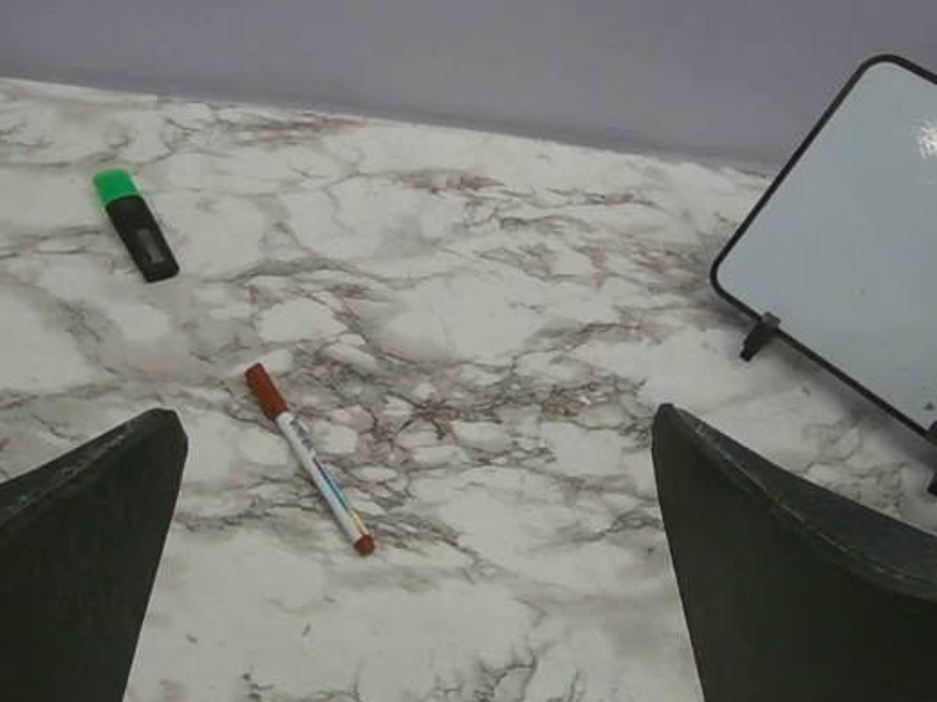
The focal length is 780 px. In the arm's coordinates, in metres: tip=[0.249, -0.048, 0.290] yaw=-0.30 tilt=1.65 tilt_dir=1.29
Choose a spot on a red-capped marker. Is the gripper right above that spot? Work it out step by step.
Red-capped marker: at (311, 459)
Where the gripper would land: below the image
Offset right in the image ≈ -0.018 m
Offset up in the image ≈ 0.171 m
Image right, in the arm's axes = (cos(yaw), sin(yaw)) = (cos(-0.30), sin(-0.30)) = (0.955, -0.296)
Image up, in the arm's axes = (-sin(yaw), cos(yaw)) = (0.296, 0.955)
Move = offset right * image right + offset up * image up = -0.018 * (0.955, -0.296) + 0.171 * (0.296, 0.955) = (0.033, 0.169) m
Goal = tip + move = (0.249, -0.048) + (0.033, 0.169) = (0.282, 0.121) m
Length of the move = sqrt(0.033^2 + 0.169^2) = 0.172 m
Lined up (within 0.02 m)? 0.172 >= 0.02, so no
